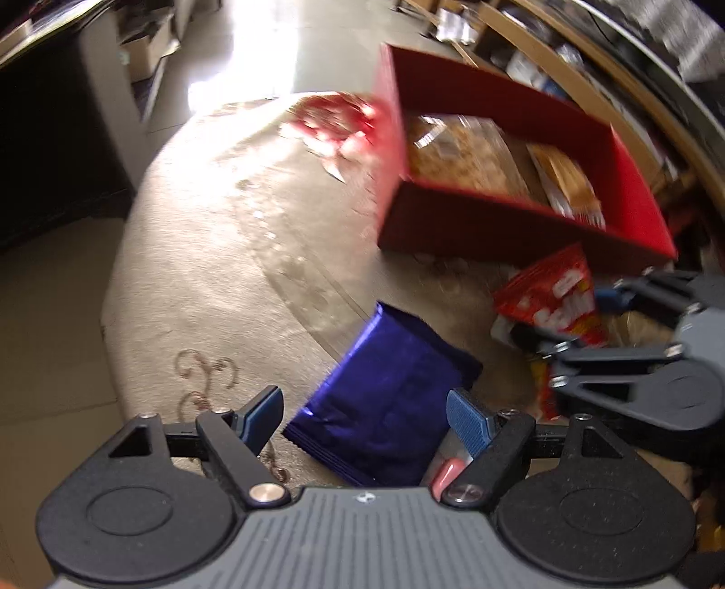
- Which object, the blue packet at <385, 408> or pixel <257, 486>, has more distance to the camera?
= blue packet at <385, 408>
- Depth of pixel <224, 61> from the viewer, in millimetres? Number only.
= 717
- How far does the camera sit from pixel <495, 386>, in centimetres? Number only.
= 21
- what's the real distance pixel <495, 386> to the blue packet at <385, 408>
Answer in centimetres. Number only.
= 8
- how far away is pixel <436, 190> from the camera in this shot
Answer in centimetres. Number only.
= 17
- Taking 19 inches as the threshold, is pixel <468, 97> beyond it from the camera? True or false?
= False
